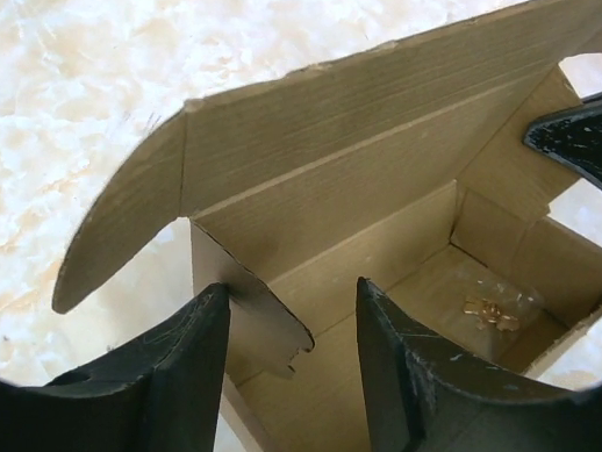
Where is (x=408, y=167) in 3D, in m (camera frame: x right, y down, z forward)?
(0.047, -0.025, 0.200)

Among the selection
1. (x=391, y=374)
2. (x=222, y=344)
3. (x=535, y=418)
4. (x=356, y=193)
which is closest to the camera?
(x=535, y=418)

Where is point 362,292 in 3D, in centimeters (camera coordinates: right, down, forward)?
(1.8, 2.0, 13.5)

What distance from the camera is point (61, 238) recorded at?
10.15 inches

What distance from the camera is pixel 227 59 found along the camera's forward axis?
0.319 metres

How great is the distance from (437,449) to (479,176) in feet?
0.683

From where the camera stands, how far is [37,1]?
310 mm

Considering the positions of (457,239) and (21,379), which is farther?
(457,239)

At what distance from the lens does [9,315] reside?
0.239 metres

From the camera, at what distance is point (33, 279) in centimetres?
24.8

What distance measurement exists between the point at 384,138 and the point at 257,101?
7.0 cm

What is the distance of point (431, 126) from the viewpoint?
0.175 meters

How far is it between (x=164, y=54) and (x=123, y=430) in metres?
0.302

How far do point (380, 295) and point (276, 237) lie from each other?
0.209 ft

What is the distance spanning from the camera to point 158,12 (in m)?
0.323

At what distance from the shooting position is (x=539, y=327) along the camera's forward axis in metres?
0.272

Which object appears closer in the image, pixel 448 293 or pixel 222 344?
pixel 222 344

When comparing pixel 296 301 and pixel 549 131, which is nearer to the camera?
pixel 549 131

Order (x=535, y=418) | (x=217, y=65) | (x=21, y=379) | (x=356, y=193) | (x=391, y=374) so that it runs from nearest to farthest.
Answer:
(x=535, y=418) < (x=391, y=374) < (x=356, y=193) < (x=21, y=379) < (x=217, y=65)

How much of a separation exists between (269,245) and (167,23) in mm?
221

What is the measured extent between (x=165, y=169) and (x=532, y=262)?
22.9cm

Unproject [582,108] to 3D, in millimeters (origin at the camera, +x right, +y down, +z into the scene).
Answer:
(117, -49, 191)

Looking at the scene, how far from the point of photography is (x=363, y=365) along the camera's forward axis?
0.430ft
